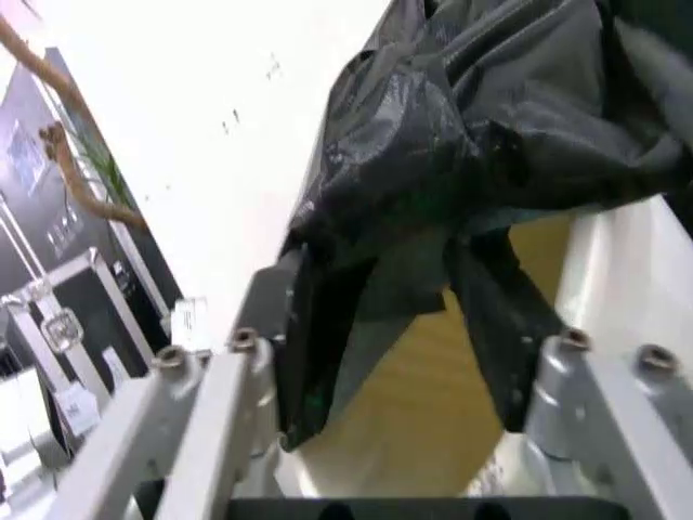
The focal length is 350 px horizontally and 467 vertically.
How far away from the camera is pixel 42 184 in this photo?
1.555m

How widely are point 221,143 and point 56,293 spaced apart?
0.802 m

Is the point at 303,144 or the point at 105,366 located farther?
the point at 105,366

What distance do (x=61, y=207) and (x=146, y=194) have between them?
1175 millimetres

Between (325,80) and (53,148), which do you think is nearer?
(325,80)

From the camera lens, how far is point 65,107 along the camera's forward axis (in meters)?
1.295

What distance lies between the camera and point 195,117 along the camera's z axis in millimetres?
608

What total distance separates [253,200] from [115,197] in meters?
0.920

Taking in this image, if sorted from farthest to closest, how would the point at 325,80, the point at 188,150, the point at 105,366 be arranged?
the point at 105,366, the point at 188,150, the point at 325,80

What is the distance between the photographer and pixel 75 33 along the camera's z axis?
2.179ft

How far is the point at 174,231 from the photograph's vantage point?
0.724m

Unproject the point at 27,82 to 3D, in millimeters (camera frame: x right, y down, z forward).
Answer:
(-1239, -529, 1377)

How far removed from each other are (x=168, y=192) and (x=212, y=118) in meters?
0.181

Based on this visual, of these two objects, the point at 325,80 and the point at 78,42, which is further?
the point at 78,42

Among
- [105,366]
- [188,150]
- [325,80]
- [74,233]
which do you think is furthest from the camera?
[74,233]

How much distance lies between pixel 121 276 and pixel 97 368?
452mm

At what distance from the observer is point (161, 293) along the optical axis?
1.484m

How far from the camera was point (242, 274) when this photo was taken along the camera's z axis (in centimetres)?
68.0

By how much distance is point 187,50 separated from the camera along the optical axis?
57.0 centimetres

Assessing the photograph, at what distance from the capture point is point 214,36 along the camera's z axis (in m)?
0.542

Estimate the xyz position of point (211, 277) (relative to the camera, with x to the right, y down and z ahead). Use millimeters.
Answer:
(-267, 25, 721)

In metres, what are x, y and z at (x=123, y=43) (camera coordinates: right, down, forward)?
(-0.389, -0.292, 0.622)

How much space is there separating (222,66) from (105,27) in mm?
264
